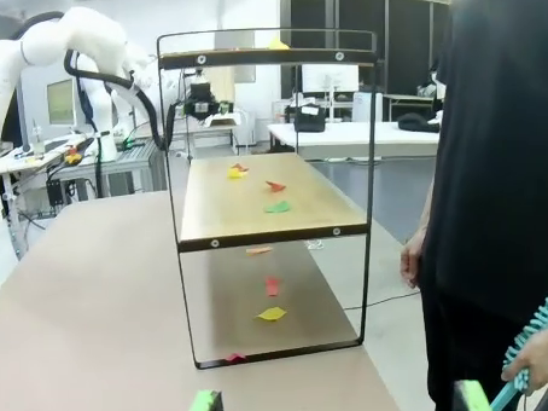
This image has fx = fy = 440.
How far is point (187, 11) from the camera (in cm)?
388.9
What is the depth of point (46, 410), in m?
0.44
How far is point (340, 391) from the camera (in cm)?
44.6
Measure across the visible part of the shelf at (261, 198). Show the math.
True size ≈ 19.4 cm
Endpoints: (183, 206), (340, 190)
Size in the image = √((340 - 183)² + (206 - 190)²) = 158 px
